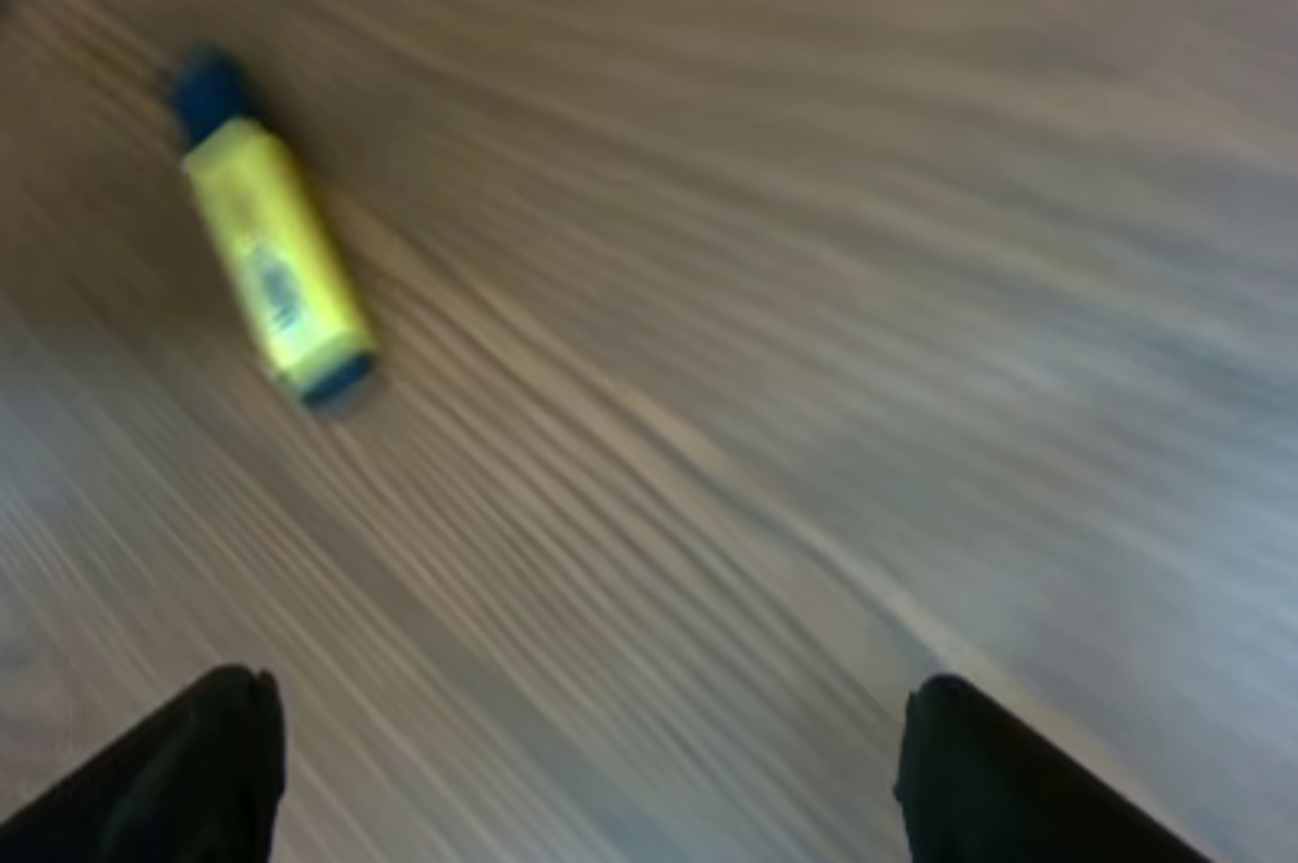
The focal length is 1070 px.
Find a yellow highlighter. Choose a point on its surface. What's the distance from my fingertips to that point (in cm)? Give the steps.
Where the fingertips would meet: at (597, 728), depth ~ 9.5 cm
Yellow highlighter: at (269, 240), depth ~ 28.3 cm
Ahead = object depth - fingertip depth = 28.3 - 9.5 = 18.8 cm
Right of the fingertips ~ -8.8 cm
Down from the fingertips ~ -6.1 cm
Distance = sqrt(ahead**2 + right**2 + down**2) = sqrt(18.8**2 + (-8.8)**2 + (-6.1)**2) = 21.6 cm
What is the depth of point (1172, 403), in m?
0.207
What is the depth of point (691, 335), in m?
0.249
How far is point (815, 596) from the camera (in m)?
0.226
